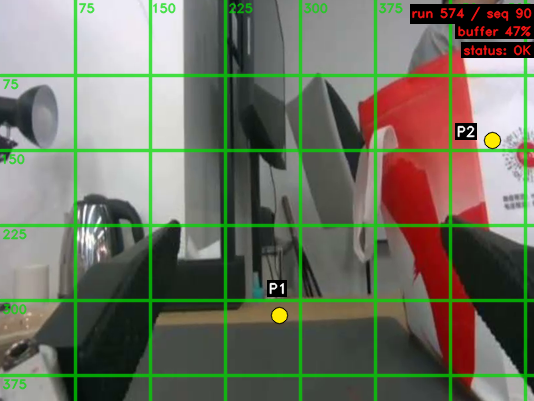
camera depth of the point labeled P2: 33.6 cm
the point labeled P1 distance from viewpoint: 75.4 cm
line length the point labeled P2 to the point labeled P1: 53.3 cm
